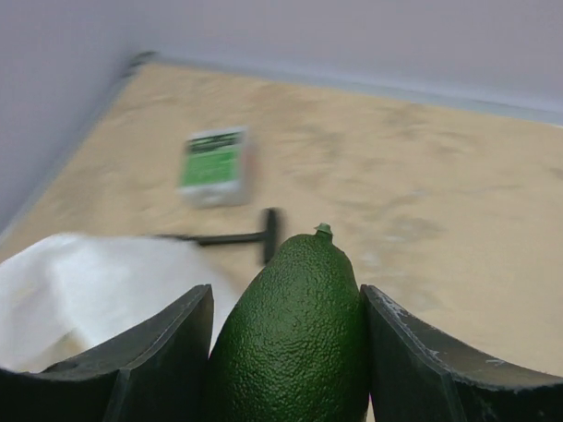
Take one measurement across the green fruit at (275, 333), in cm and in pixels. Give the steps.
True size: about 4.6 cm
Opposite edges: (220, 333), (367, 333)
Size in the image = 367 - 220 = 147 px
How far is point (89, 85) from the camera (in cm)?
74.3
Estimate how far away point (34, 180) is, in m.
0.69
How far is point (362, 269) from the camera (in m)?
0.46
